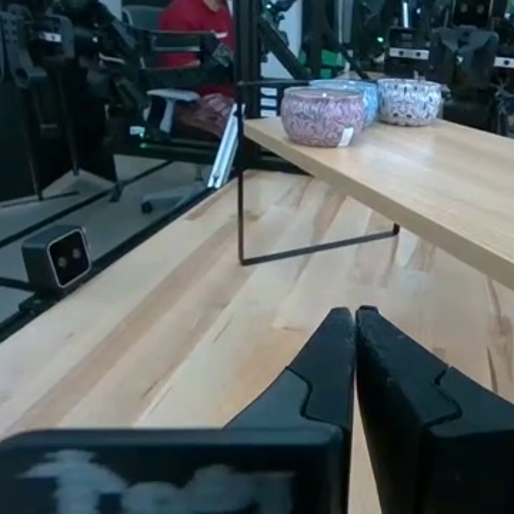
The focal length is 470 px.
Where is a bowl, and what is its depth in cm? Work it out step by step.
Location: (323, 113)
Endpoints: (281, 117), (364, 117)
Size in pixels = 364 - 281 = 83 px
Actual size ≈ 6.0 cm
Distance from the camera = focal length * actual size / size in pixels = 470 * 6.0 / 83 = 34.0 cm
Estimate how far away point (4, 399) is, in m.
0.297
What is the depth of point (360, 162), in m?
0.308
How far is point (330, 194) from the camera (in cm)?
68.9
